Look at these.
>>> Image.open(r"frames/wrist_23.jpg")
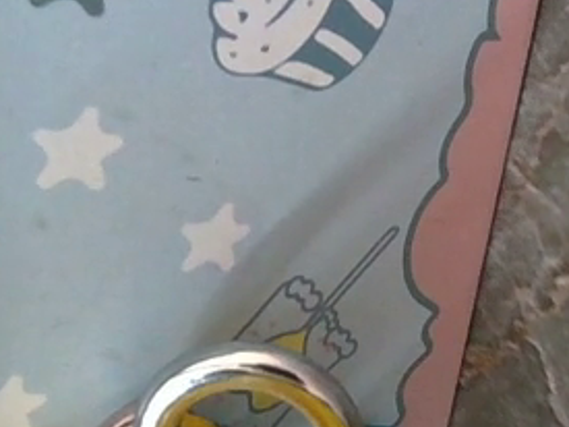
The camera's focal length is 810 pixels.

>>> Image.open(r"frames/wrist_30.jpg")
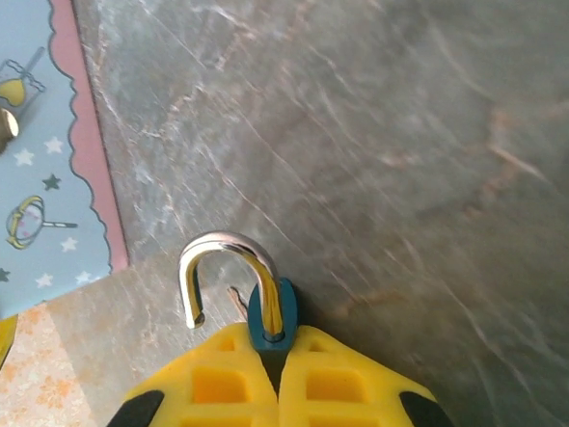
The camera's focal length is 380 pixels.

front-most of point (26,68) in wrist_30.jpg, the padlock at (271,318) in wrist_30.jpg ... the padlock at (271,318) in wrist_30.jpg
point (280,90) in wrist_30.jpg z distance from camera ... 77 mm
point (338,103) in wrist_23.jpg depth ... 72 mm
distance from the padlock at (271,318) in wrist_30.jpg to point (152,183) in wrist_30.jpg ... 81 mm
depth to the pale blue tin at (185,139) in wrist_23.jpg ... 67 mm
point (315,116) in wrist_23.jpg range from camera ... 71 mm
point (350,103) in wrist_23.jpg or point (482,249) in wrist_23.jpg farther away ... point (482,249) in wrist_23.jpg
